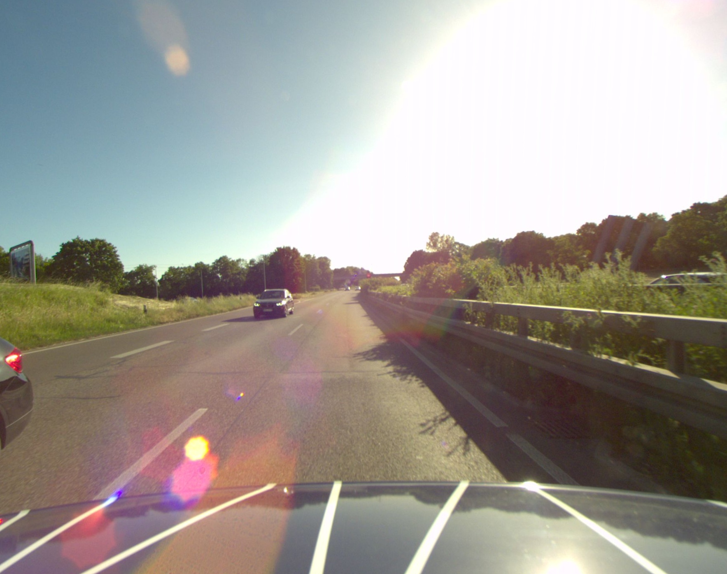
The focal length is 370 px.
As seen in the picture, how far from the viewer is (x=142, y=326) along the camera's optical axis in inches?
649

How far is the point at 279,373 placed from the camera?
24.1 feet

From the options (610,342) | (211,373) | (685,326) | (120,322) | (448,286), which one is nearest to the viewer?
(610,342)

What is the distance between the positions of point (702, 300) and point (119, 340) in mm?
15296

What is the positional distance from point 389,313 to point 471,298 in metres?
9.71

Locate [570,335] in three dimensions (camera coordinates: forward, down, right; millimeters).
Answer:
(3758, 472, 1976)

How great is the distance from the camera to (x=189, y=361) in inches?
339

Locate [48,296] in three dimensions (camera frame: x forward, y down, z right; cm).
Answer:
(1754, 44, -1568)

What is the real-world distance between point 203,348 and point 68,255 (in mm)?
78848

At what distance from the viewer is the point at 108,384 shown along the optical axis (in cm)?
659

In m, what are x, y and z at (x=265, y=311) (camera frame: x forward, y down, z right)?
(20.13, 1.36, -5.44)

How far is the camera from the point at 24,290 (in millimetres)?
15842

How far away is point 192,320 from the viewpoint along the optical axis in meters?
21.1

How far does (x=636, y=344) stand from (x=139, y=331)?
17230 millimetres

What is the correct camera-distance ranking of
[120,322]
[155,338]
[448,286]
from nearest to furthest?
[448,286] < [155,338] < [120,322]

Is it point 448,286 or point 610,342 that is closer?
point 610,342

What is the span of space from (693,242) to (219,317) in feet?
326

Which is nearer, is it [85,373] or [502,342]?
[502,342]

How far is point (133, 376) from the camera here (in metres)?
7.20

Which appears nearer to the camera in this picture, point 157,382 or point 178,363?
point 157,382

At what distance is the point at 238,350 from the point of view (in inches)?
401

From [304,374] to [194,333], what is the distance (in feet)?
30.5

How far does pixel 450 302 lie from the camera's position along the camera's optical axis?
9117 millimetres
